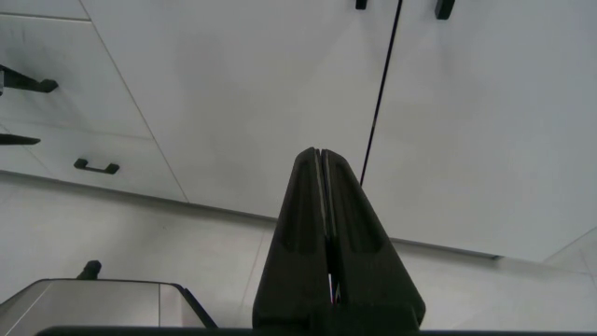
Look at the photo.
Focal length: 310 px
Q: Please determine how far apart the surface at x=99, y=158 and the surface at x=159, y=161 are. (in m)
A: approximately 0.15 meters
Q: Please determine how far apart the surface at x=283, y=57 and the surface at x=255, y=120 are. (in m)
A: approximately 0.13 meters
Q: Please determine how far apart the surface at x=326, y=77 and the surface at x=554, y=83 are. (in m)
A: approximately 0.29 meters
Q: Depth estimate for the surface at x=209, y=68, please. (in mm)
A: approximately 440 millimeters
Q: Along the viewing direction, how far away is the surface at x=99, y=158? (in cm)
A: approximately 67 centimeters
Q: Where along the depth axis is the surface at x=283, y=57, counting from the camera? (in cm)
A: approximately 41 centimeters
